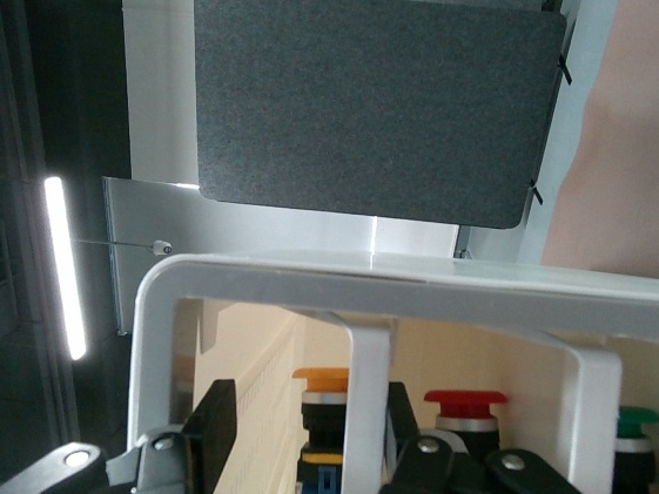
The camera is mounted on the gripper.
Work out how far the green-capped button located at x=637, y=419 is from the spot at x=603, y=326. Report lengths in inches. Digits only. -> 4.3
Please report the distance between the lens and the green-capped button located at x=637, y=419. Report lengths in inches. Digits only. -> 7.9
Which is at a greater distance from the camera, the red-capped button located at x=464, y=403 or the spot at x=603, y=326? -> red-capped button located at x=464, y=403
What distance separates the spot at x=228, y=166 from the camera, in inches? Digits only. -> 105.8
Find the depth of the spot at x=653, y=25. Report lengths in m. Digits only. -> 0.392
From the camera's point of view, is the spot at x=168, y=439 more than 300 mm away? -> no
